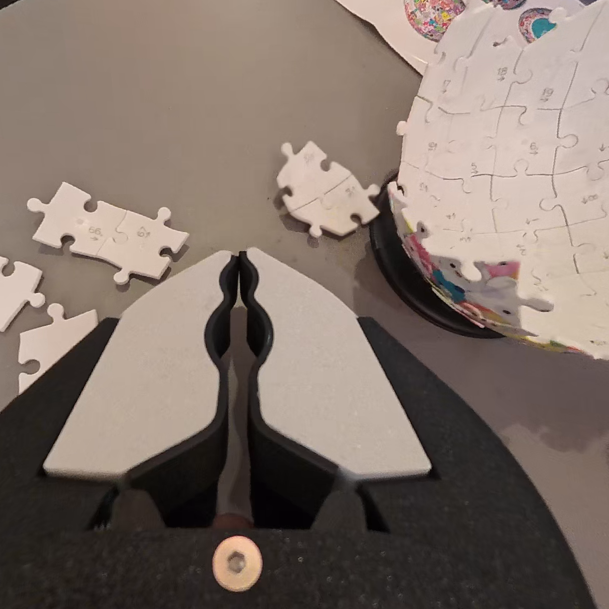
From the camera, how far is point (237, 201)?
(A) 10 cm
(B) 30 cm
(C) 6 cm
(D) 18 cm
D
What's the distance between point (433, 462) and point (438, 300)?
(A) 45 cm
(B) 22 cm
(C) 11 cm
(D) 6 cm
C
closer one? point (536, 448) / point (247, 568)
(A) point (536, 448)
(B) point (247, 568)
B
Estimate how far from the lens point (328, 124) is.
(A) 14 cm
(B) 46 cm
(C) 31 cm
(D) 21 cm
D
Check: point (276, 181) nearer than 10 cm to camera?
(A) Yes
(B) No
B
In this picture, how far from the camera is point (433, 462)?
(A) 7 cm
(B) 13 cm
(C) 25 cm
A
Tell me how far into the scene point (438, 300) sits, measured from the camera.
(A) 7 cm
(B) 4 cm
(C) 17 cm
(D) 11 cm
C
